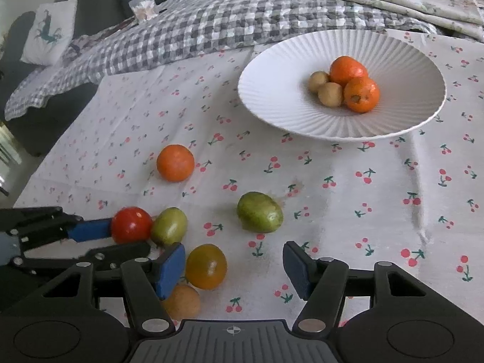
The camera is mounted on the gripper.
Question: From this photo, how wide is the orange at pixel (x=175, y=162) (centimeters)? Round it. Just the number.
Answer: 4

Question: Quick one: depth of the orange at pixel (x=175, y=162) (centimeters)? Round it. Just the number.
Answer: 25

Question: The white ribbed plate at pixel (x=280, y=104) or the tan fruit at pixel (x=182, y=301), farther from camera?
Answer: white ribbed plate

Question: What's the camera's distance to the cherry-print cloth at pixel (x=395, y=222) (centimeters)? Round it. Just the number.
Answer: 16

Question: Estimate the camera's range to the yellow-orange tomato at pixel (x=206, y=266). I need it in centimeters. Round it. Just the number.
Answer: 17

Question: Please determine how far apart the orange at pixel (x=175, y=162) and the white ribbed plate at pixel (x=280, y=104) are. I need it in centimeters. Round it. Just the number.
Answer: 12

